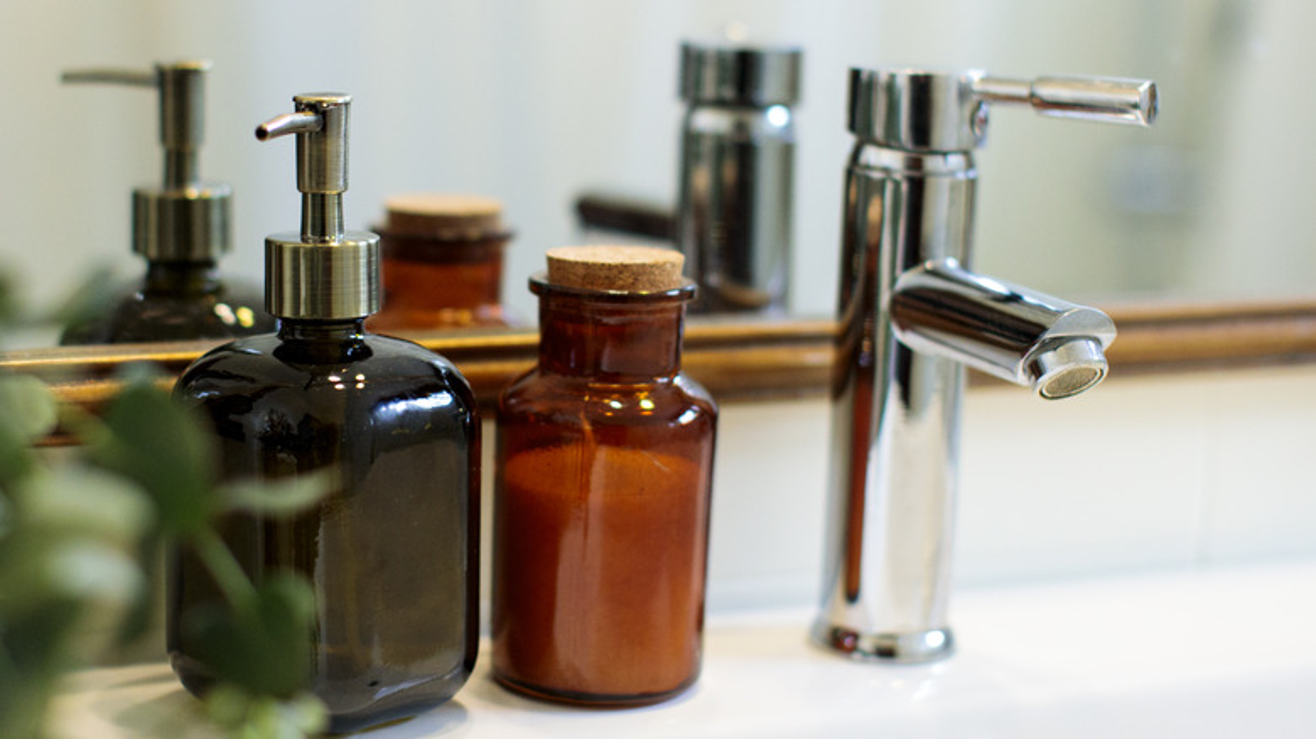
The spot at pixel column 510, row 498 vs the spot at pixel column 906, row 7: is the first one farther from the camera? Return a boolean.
false
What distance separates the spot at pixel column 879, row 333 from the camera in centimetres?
69.6
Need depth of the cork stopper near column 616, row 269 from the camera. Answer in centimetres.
63.9
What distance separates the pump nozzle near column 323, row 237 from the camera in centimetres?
60.6
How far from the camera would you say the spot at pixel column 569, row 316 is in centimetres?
65.3
